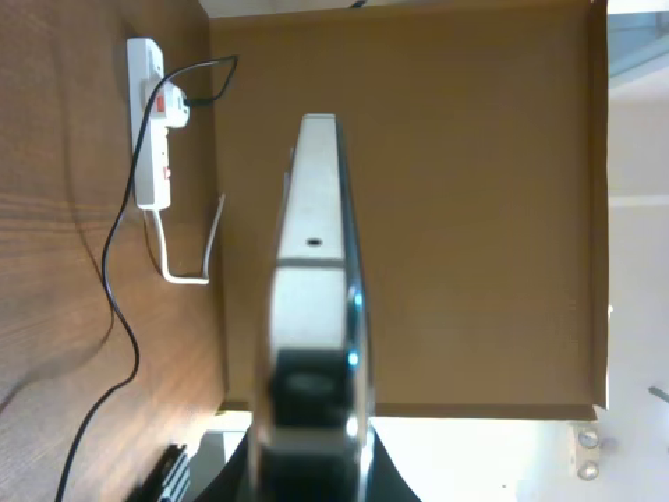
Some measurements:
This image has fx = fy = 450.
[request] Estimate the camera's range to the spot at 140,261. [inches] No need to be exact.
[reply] I'd estimate 22 in.
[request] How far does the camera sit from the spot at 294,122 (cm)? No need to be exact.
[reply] Depth: 93 cm.
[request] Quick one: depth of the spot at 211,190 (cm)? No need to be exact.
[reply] Maybe 89 cm.
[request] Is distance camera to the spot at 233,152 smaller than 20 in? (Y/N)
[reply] N
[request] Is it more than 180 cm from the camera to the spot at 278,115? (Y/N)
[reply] N
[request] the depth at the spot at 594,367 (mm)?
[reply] 916 mm from the camera.
